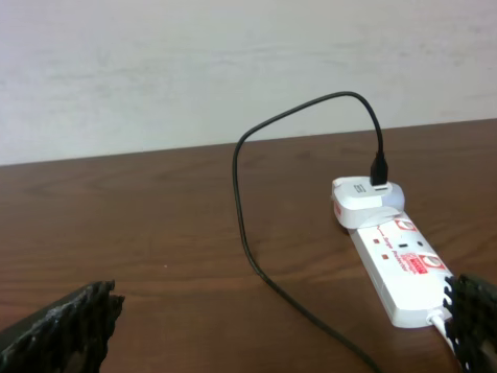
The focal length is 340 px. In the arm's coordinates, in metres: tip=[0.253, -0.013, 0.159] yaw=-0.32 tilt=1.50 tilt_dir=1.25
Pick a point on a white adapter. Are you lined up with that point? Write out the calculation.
White adapter: pixel (368, 204)
Going straight down, the gripper lands: below the picture
Error right in the picture ≈ 0.084 m
Error up in the picture ≈ 0.221 m
Picture right, in the arm's axes = (cos(yaw), sin(yaw)) = (cos(-0.32), sin(-0.32)) = (0.949, -0.315)
Picture up, in the arm's axes = (-sin(yaw), cos(yaw)) = (0.315, 0.949)
Move = error right · picture right + error up · picture up = 0.084 · (0.949, -0.315) + 0.221 · (0.315, 0.949) = (0.149, 0.183) m
Goal = tip + move = (0.253, -0.013) + (0.149, 0.183) = (0.402, 0.170) m
Distance to move = √(0.149² + 0.183²) = 0.236 m
Lined up (within 0.02 m)? 0.236 ≥ 0.02, so no
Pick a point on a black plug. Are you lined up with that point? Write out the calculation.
Black plug: pixel (379, 166)
Going straight down, the gripper lands: below the picture
Error right in the picture ≈ 0.100 m
Error up in the picture ≈ 0.247 m
Picture right, in the arm's axes = (cos(yaw), sin(yaw)) = (cos(-0.32), sin(-0.32)) = (0.949, -0.315)
Picture up, in the arm's axes = (-sin(yaw), cos(yaw)) = (0.315, 0.949)
Move = error right · picture right + error up · picture up = 0.100 · (0.949, -0.315) + 0.247 · (0.315, 0.949) = (0.173, 0.203) m
Goal = tip + move = (0.253, -0.013) + (0.173, 0.203) = (0.426, 0.190) m
Distance to move = √(0.173² + 0.203²) = 0.267 m
Lined up (within 0.02 m)? 0.267 ≥ 0.02, so no
